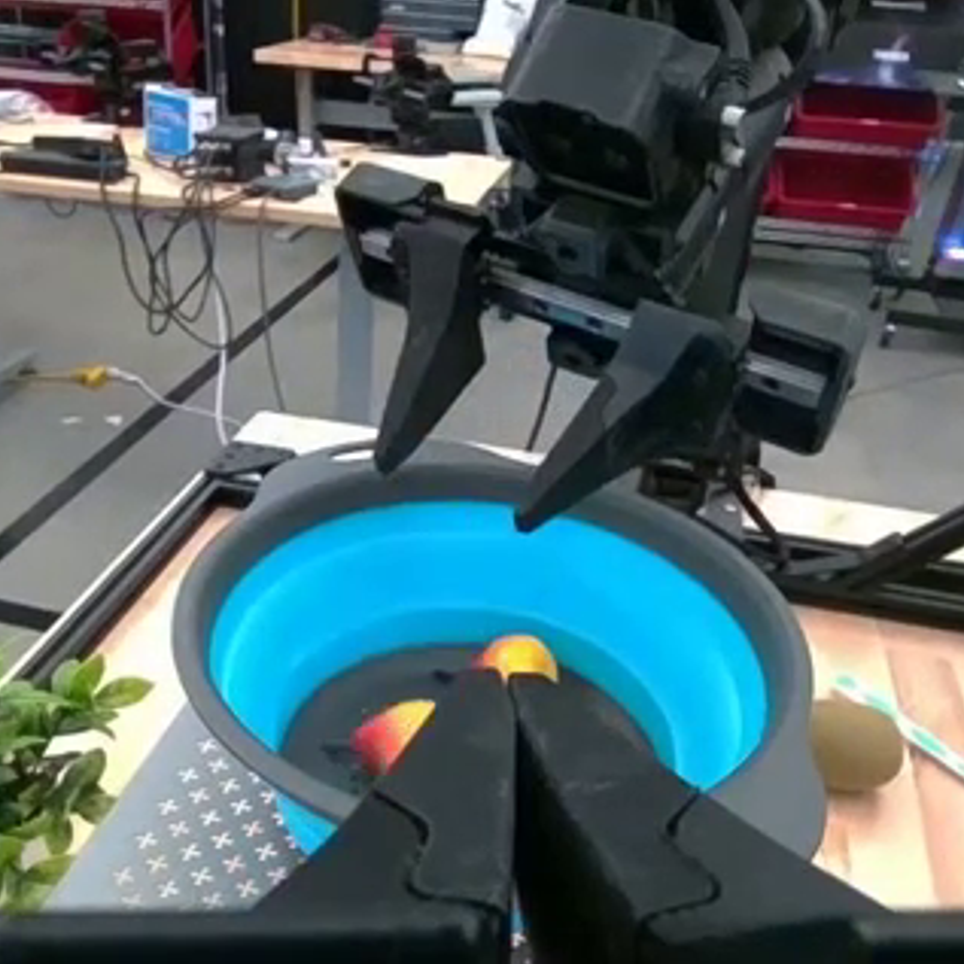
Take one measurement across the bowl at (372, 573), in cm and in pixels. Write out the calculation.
Actual size ≈ 19.2 cm
Edge pixels: (174, 645), (806, 652)
Size in pixels = √((806 − 174)² + (652 − 645)²) = 632 px
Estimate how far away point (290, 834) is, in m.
0.331
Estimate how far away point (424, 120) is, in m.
2.489
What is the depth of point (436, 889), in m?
0.061
